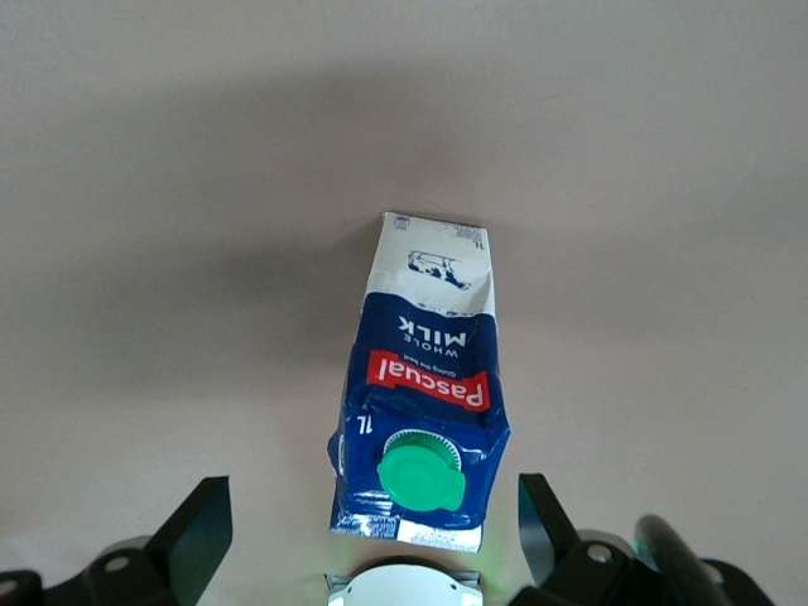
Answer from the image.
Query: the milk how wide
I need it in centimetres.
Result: 6.9 cm
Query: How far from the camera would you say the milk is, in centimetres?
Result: 20.3 cm
